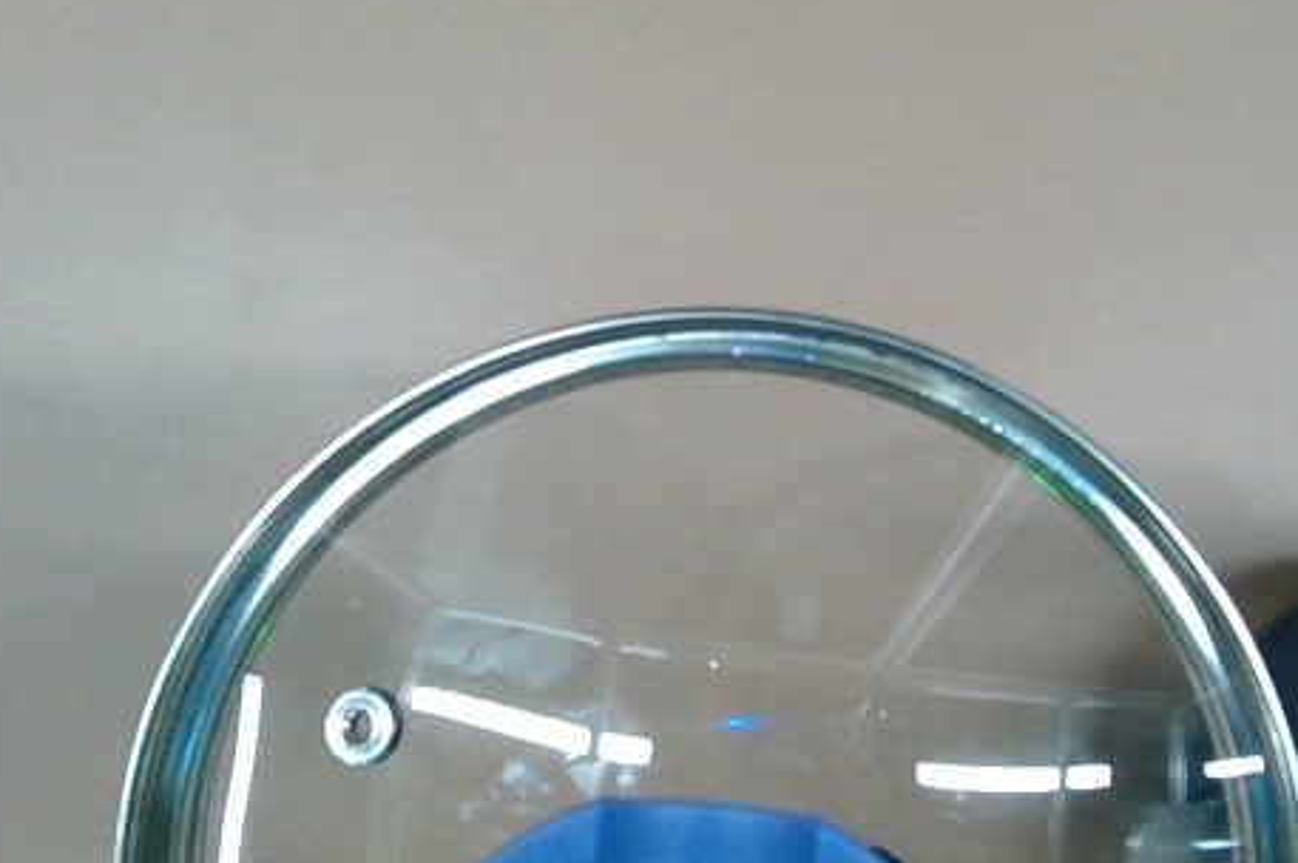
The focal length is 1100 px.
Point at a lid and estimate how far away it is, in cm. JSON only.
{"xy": [779, 560], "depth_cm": 35.3}
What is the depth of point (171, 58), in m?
0.36
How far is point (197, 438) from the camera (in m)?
0.36
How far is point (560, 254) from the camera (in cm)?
35.9
